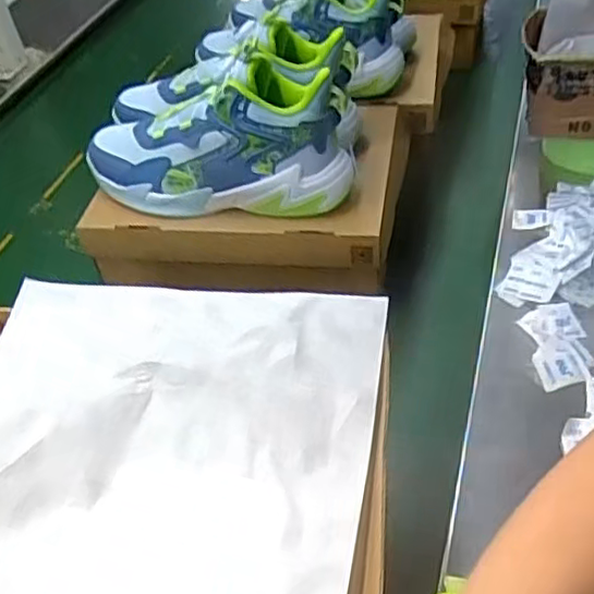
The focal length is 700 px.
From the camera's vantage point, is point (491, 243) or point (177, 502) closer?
point (177, 502)

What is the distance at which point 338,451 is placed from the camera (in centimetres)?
47.0

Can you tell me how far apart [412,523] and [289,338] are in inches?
8.39

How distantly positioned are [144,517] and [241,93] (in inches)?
15.32

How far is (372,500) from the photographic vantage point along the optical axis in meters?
0.459

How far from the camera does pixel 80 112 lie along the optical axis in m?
1.323

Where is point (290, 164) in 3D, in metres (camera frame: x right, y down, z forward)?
(-0.006, -0.128, 0.678)

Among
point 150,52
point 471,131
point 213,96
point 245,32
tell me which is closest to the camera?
point 213,96

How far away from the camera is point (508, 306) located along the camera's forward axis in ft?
2.379

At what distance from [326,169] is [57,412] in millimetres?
352

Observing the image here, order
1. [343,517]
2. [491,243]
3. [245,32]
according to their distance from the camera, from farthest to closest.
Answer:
[491,243] → [245,32] → [343,517]

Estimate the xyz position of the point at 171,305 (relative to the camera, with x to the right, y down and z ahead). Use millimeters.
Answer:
(-96, 7, 533)

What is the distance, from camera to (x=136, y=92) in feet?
2.656

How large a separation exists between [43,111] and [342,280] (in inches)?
30.14

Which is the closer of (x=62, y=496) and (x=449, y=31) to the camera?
(x=62, y=496)

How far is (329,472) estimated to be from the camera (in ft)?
1.514

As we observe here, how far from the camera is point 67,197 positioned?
3.258 ft

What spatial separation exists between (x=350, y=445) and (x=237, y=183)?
32.2cm

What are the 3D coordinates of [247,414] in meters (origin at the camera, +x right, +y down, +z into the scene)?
(-0.034, 0.082, 0.484)

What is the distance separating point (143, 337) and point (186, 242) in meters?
0.216

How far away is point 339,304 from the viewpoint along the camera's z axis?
0.516m

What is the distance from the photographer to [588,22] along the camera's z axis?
33.79 inches
